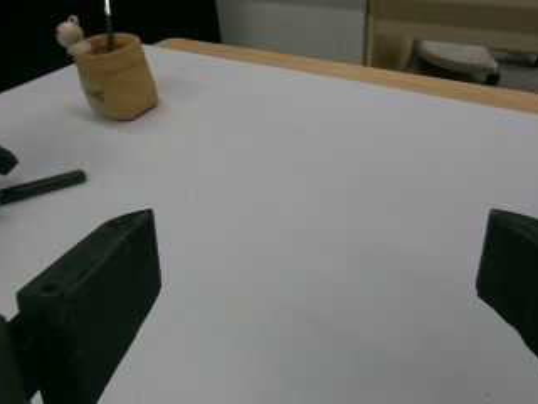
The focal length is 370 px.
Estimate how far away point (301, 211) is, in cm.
28.5
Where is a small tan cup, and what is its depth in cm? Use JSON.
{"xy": [113, 71], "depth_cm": 38.6}
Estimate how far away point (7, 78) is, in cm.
90.8
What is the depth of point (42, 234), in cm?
28.7
